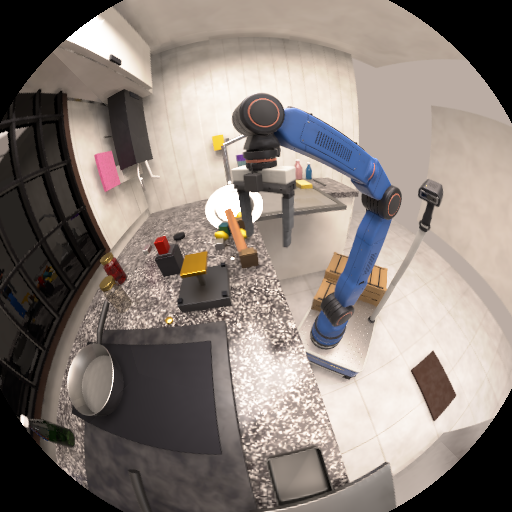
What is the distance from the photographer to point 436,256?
1711 millimetres

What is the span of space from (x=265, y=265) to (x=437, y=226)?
3.96m

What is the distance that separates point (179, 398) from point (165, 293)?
377mm

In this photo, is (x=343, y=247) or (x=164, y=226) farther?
(x=343, y=247)

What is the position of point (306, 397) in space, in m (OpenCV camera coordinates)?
(0.106, 0.297, 0.269)

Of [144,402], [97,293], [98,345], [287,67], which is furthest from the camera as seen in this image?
[287,67]

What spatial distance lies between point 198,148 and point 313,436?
1913 millimetres

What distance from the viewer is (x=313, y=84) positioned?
3.523 feet

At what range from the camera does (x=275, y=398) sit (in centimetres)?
27.7

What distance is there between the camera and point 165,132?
1.19m

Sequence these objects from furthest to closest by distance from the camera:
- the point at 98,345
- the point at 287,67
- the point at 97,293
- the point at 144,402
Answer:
1. the point at 287,67
2. the point at 97,293
3. the point at 98,345
4. the point at 144,402

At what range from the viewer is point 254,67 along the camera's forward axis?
36.58 inches

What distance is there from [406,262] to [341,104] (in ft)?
5.87

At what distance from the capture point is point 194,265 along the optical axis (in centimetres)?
45.9

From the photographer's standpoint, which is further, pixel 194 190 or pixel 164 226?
pixel 194 190

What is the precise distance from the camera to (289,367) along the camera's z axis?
33.2 centimetres

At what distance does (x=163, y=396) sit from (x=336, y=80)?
8.419ft

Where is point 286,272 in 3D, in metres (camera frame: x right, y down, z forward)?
(0.308, 0.167, 1.731)

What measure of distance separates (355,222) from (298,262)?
1809 millimetres

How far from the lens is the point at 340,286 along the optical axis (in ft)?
2.31

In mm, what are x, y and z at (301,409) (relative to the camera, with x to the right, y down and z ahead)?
(93, 314, 249)

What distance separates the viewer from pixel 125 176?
3.289ft

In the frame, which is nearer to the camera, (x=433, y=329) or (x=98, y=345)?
(x=98, y=345)
